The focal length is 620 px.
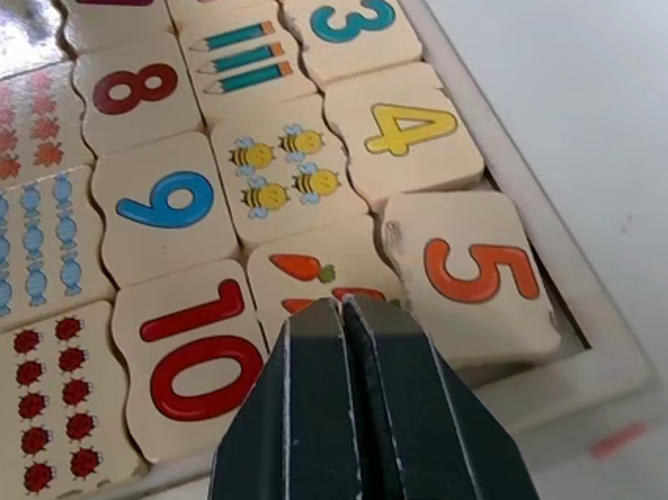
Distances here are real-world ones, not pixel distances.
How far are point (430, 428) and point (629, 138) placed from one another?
10.4 centimetres

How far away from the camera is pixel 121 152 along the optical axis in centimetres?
13.9

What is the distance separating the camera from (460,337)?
0.116 metres

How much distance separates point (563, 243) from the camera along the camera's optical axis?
129mm

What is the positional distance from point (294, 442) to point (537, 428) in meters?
0.063

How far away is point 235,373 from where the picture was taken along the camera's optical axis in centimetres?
11.2

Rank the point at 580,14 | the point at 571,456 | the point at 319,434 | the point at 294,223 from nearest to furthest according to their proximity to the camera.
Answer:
1. the point at 319,434
2. the point at 571,456
3. the point at 294,223
4. the point at 580,14

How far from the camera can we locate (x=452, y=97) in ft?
0.489

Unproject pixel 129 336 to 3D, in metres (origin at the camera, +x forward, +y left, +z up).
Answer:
(0.117, 0.040, -0.017)

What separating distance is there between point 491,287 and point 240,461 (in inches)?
2.82

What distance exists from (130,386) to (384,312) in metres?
0.051

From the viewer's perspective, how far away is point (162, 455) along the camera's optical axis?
10.5cm

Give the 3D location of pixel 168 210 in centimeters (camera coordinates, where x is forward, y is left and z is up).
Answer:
(13.0, 3.6, 0.8)

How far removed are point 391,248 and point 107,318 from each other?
59 millimetres

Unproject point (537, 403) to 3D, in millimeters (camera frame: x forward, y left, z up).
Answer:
(112, -36, -28)

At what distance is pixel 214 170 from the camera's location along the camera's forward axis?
136 millimetres

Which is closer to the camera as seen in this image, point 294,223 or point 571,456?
point 571,456

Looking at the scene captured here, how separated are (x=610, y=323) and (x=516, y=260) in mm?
21

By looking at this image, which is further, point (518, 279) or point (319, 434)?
point (518, 279)

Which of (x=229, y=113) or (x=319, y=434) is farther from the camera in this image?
(x=229, y=113)

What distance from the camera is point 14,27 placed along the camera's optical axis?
0.164 metres

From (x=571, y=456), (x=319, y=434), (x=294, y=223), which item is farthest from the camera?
(x=294, y=223)

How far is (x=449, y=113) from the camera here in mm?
143
